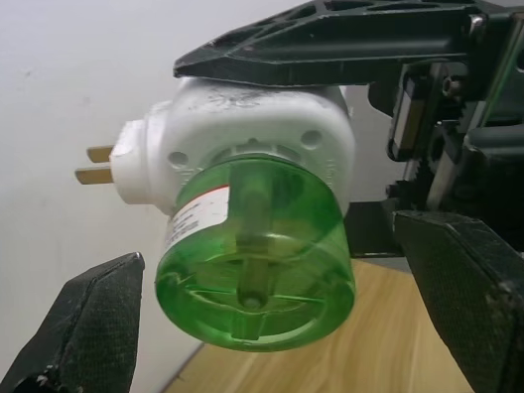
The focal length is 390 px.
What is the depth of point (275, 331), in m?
0.100
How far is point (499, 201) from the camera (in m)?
0.106
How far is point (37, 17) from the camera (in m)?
0.208
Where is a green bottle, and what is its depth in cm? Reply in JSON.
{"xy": [254, 274], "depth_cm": 8.7}
